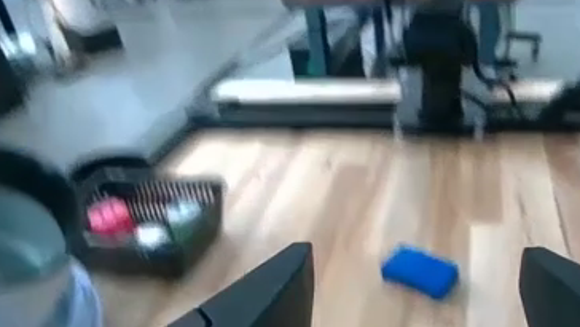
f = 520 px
**Question:** Which one is farther, camera-wise: the point at column 325, row 158 or the point at column 27, row 72?
**Answer:** point at column 27, row 72

**Question:** As seen in the photo, which lies farther from the camera: the point at column 50, row 101 or the point at column 16, row 8?
**Answer:** point at column 16, row 8

**Question:** What's the distance from my viewpoint to the point at column 242, row 0? I need it in metres. A rough figure will do. Digits only.
**Answer:** 5.2

**Question:** How far does the point at column 470, row 128 lie from the point of view of this shot? I need it in metres. A rough figure will do. Digits only.
**Answer:** 0.7

**Question:** How far away does the point at column 480, row 206 sit from the point where this was shot? I need it in metres. A rough figure will do. Digits only.
**Answer:** 0.5

